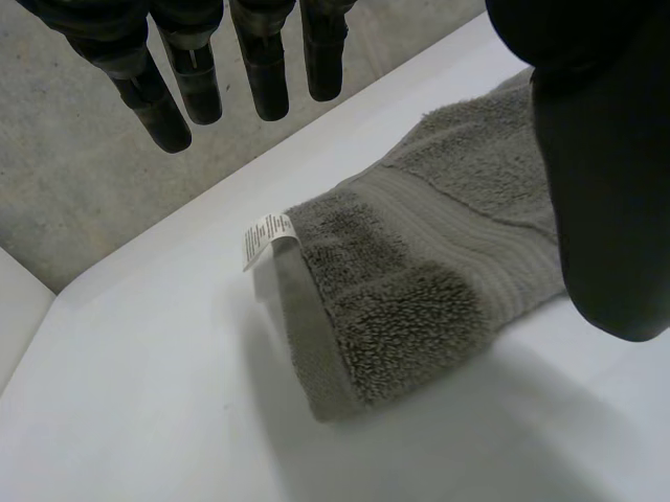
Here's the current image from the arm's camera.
Camera-to-surface at <235, 122> range (meters)? Just the number.
0.575

Camera-to-surface at <155, 420> range (meters)? Just the number.
0.229

Camera-to-surface at <195, 140> range (meters)? Just the number.
0.565

Camera-to-surface at <73, 476> range (meters)? Just the number.
0.230

